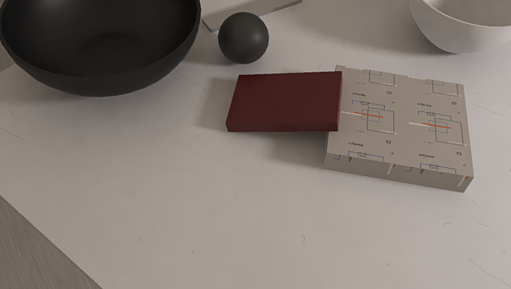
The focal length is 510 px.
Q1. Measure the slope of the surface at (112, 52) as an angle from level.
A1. 0°.

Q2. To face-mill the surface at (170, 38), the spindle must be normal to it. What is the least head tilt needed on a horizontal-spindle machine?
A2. 55°.

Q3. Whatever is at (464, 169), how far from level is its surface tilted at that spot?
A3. 0°.

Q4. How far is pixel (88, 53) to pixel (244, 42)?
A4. 0.134 m.

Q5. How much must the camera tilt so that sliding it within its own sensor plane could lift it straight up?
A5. 52°.

